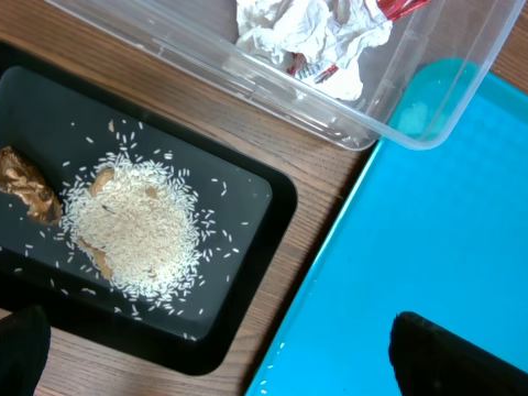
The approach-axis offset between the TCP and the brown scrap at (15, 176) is 0.181m.
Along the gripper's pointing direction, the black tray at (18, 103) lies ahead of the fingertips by 0.221m.
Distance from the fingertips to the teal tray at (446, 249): 0.337m.
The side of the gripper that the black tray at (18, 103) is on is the left.
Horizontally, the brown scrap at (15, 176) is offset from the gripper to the left.
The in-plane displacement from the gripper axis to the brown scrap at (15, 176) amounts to 0.158m left and 0.032m down.
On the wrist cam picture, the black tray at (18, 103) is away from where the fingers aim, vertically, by 0.015m up.
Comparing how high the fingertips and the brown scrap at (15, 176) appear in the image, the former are lower.
